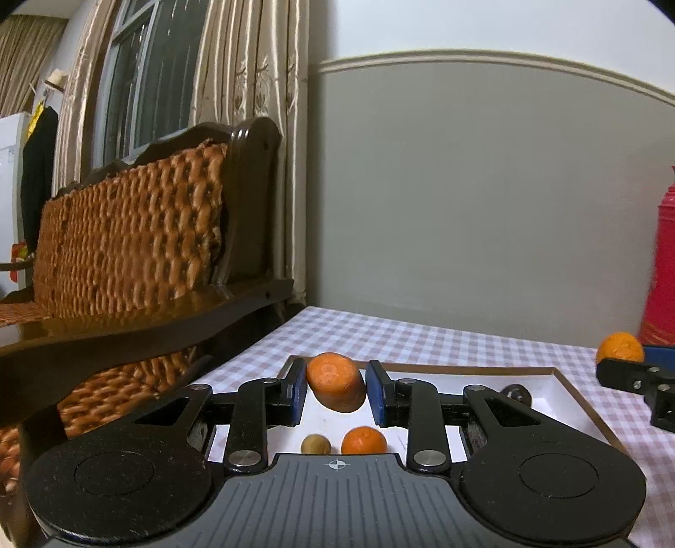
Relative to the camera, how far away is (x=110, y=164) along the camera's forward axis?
83.0 centimetres

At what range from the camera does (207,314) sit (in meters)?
0.432

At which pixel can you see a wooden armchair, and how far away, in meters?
[139, 261], 0.618 meters

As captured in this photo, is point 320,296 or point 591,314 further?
point 320,296

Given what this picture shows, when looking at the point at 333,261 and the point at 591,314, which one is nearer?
the point at 591,314

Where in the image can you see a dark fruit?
(517,392)

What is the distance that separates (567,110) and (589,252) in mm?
282

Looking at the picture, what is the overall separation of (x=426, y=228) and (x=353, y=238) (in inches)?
6.22

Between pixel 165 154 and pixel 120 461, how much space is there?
0.840 metres

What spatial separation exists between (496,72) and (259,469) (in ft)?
2.277

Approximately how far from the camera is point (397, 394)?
0.105 m

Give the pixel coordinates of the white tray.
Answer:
(553,389)

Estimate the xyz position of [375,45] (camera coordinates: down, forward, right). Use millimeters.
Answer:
(-558, 555, 86)

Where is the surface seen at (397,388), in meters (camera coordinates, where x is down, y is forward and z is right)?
(0.035, 0.107, 0.021)

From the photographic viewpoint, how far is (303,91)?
57.7 cm

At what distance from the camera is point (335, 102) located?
0.605 metres

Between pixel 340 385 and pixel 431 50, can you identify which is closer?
pixel 340 385

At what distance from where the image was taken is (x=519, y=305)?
541mm

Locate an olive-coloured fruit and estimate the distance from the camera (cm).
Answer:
[315, 443], 24.1 cm

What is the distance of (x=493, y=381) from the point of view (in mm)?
326

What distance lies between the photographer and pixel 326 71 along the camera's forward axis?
593 millimetres

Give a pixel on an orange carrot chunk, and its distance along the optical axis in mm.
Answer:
(335,379), 135 mm
